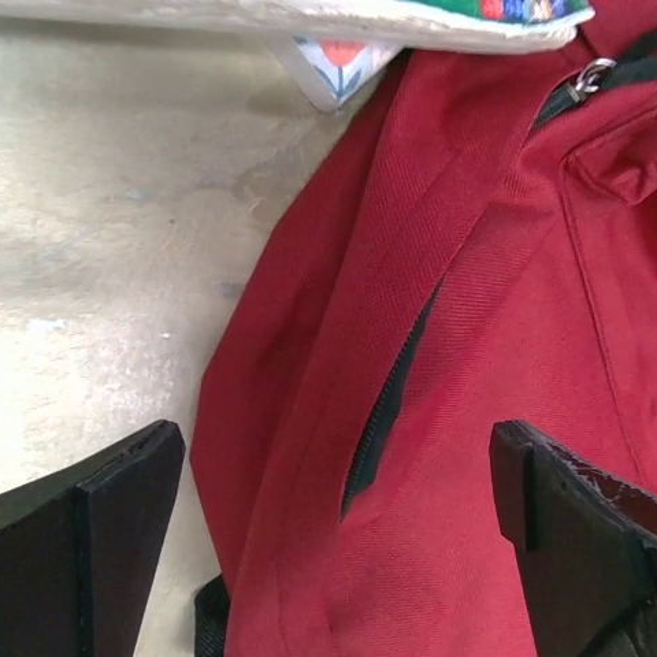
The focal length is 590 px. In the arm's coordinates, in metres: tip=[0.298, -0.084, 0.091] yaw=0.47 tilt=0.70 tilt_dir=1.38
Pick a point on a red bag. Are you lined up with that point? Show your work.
Red bag: pixel (637, 273)
Going straight down, the gripper lands at: (312, 404)
Gap right in the image ≈ 0.164 m
Gap up in the image ≈ 0.019 m
Image right, in the arm's axes = (cos(yaw), sin(yaw)) = (cos(0.47), sin(0.47)) = (0.892, 0.453)
Image up, in the arm's axes = (-sin(yaw), cos(yaw)) = (-0.453, 0.892)
Move = gap right × image right + gap up × image up = 0.164 × (0.892, 0.453) + 0.019 × (-0.453, 0.892) = (0.138, 0.091) m
Target = tip + move = (0.298, -0.084) + (0.138, 0.091) = (0.436, 0.007) m
Distance to move = √(0.138² + 0.091²) = 0.165 m
Lined up (within 0.02 m)? 0.165 ≥ 0.02, so no
